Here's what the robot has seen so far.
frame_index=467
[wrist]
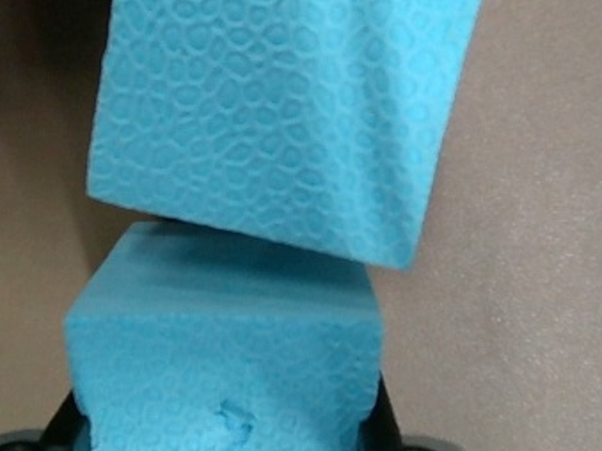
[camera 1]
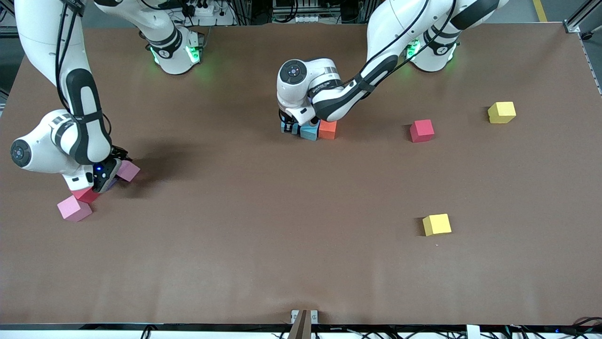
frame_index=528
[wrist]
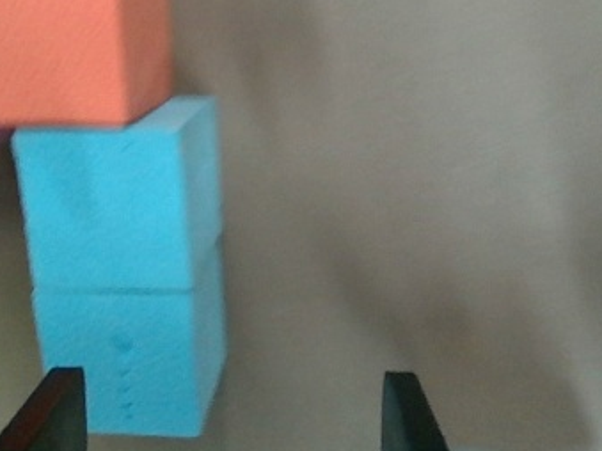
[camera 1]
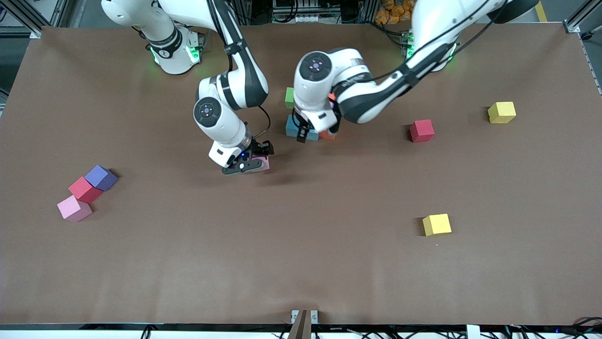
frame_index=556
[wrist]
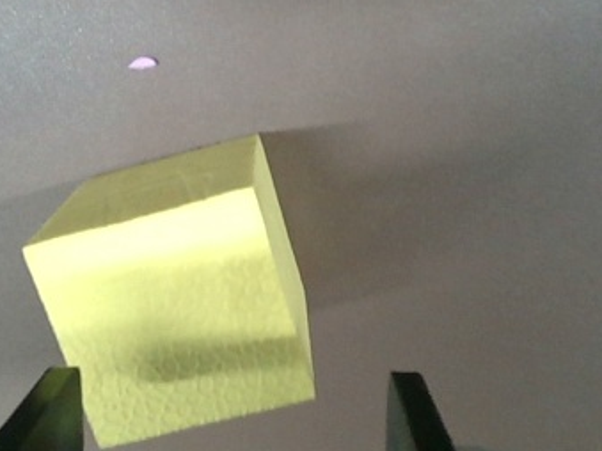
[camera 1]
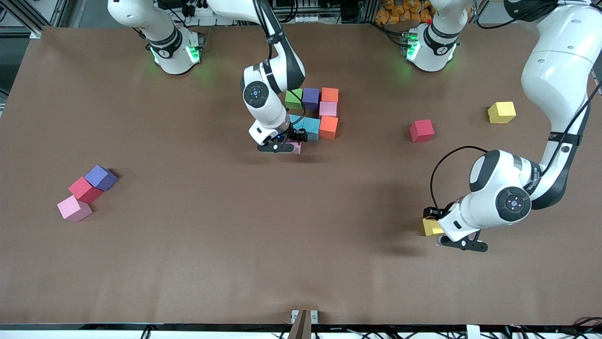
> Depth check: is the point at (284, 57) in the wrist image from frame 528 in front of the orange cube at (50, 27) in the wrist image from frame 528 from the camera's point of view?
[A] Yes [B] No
B
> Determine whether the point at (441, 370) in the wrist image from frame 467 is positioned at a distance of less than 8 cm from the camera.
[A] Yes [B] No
B
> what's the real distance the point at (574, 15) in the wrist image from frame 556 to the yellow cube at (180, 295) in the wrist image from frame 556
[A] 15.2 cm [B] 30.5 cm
A
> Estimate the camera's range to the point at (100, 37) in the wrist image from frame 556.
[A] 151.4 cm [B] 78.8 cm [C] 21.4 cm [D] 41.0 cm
C
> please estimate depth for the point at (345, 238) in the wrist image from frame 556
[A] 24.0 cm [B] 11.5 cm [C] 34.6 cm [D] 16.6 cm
A
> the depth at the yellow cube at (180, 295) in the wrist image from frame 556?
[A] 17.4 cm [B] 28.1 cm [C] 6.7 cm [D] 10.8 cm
A
